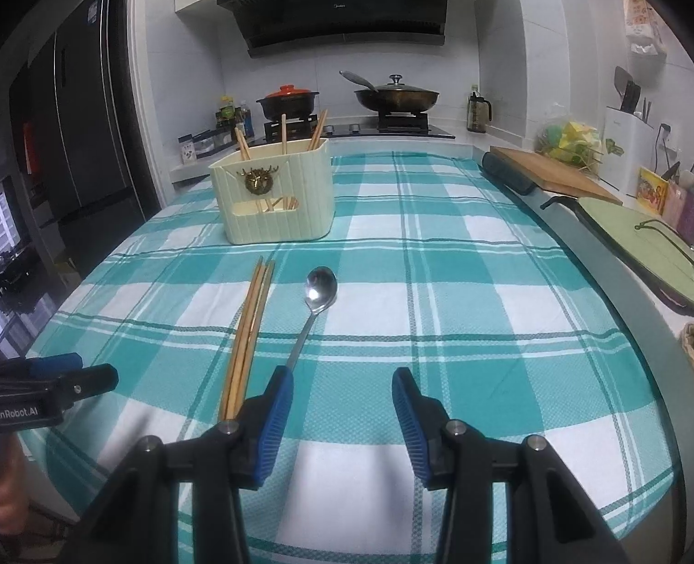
Of the glossy steel spoon at <317, 302> and the ribbed cream holder at <278, 201>, the camera is closer to the glossy steel spoon.
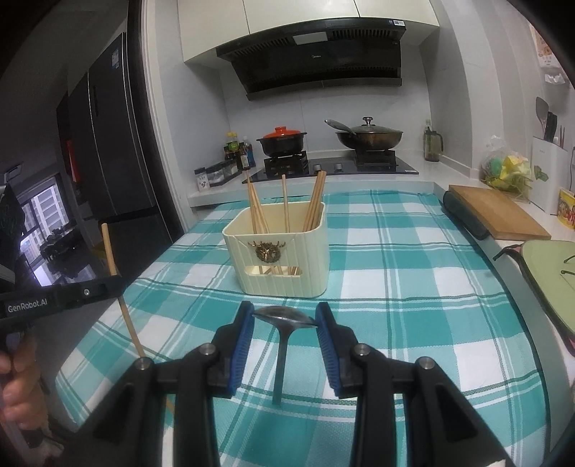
Of the metal spoon at <284, 318> and the cream utensil holder at <284, 266>, the camera is closer to the metal spoon.
